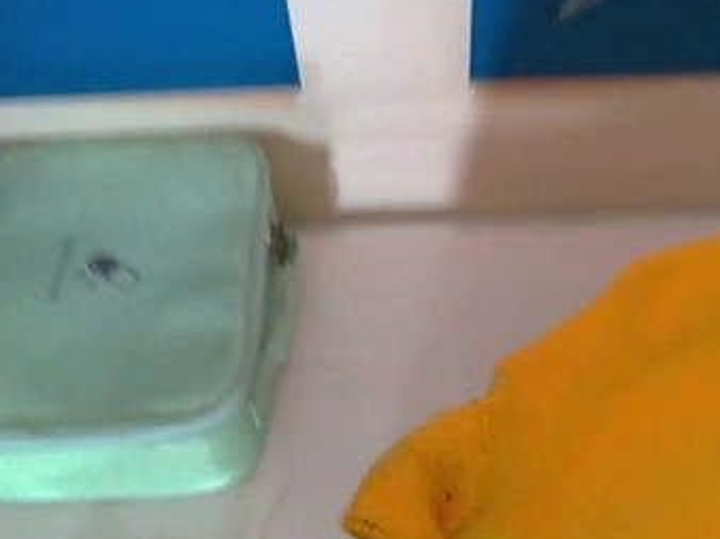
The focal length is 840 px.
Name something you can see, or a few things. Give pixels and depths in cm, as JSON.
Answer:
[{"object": "pouch", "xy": [96, 320], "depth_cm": 55.9}]

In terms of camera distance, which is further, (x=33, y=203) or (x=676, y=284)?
(x=33, y=203)

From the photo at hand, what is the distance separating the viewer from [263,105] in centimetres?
63.0

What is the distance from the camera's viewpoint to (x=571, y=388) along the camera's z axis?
0.464 feet

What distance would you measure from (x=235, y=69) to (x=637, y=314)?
0.504 metres

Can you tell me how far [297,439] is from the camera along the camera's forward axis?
0.592 meters

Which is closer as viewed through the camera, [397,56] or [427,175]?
[397,56]

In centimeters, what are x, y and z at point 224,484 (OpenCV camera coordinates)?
(-9.0, 14.4, 57.3)

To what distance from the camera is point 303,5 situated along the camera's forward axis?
56.1cm

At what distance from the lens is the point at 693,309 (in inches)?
5.77

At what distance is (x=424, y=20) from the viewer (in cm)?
56.6

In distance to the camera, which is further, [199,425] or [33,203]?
[33,203]

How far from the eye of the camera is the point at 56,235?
60.7cm

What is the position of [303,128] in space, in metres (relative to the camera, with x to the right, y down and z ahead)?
(-0.042, -0.108, 0.648)

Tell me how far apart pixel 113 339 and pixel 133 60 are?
19.9 cm

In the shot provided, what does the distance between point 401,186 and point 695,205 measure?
25.4 centimetres

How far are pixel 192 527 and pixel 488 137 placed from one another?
0.355 m

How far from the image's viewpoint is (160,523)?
564 millimetres
